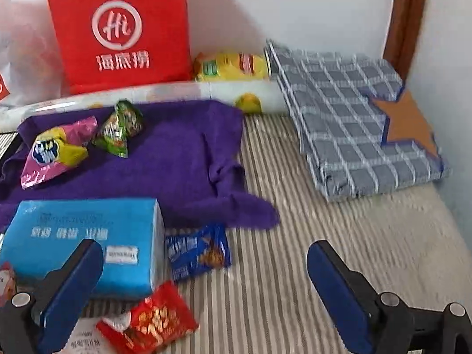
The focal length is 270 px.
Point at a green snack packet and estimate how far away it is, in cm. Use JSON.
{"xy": [124, 123], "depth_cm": 36.3}
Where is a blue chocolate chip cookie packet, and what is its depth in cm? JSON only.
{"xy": [198, 252], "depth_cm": 24.5}
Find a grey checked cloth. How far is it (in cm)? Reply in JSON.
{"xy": [326, 89], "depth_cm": 40.8}
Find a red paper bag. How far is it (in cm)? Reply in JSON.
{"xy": [119, 11], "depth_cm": 35.4}
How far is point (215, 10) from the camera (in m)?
0.463
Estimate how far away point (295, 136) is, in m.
0.404
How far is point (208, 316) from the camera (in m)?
0.213
